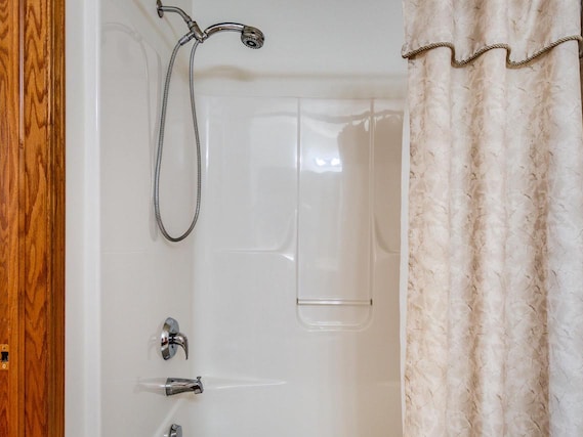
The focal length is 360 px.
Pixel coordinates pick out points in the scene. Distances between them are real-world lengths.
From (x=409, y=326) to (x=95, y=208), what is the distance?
771mm

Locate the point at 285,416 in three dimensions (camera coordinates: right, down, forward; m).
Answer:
(-0.03, 0.89, 1.62)

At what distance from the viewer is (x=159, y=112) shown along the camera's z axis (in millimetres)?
1243

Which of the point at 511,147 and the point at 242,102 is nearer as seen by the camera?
the point at 511,147

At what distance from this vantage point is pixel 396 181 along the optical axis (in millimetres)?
1638

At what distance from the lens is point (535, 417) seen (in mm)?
843

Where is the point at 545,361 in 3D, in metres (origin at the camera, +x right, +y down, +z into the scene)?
(0.61, 0.34, 0.84)

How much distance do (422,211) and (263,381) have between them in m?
1.21

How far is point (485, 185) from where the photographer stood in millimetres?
815

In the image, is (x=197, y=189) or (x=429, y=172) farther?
(x=197, y=189)

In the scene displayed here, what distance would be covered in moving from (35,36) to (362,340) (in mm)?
1554

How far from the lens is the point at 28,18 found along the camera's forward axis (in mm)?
680

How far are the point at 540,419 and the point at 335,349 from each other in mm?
919

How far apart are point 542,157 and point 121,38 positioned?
109 centimetres

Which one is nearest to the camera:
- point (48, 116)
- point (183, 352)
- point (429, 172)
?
point (48, 116)

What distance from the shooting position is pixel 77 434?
77cm

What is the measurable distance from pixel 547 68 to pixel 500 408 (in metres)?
0.80

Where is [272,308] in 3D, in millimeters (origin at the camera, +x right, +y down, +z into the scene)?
(-90, 420, 1678)

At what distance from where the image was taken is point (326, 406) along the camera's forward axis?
1629 millimetres

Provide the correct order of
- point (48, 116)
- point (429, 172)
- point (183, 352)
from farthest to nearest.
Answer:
point (183, 352) → point (429, 172) → point (48, 116)

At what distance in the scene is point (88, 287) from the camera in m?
0.80

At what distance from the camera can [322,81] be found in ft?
5.43

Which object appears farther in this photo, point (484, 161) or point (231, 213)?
point (231, 213)
